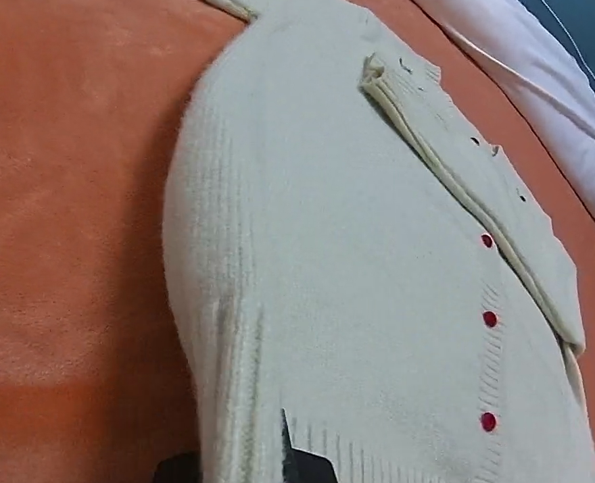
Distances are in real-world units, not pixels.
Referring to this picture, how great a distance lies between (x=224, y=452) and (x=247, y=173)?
0.103 m

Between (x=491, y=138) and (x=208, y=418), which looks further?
(x=491, y=138)

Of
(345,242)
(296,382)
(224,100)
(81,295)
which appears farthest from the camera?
(345,242)

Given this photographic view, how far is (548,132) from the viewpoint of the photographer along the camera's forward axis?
982mm

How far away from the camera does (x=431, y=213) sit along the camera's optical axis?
290 mm

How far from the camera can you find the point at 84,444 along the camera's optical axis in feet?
0.349

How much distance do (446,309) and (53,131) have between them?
0.768 feet

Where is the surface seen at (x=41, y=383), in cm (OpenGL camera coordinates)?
(-7.9, -4.2, -10.7)

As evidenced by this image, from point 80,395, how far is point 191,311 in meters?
0.048

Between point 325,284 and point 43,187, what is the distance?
0.414 feet

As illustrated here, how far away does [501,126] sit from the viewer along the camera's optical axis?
0.693m

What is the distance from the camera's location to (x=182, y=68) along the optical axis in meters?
0.218

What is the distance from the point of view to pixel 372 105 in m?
0.315

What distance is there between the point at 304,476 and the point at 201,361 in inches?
1.60

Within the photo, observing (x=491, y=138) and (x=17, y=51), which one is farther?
(x=491, y=138)

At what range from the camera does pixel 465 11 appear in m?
0.781

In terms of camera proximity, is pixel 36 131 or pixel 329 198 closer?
pixel 36 131

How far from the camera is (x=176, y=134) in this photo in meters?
0.191

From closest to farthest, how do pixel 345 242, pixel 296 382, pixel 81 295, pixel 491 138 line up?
pixel 81 295, pixel 296 382, pixel 345 242, pixel 491 138

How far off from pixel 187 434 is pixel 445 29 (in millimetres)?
963

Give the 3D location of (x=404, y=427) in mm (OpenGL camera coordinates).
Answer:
(52, -85, -178)

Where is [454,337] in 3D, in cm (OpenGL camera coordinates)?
(9.8, -5.5, -24.0)

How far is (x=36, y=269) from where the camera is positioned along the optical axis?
122 millimetres
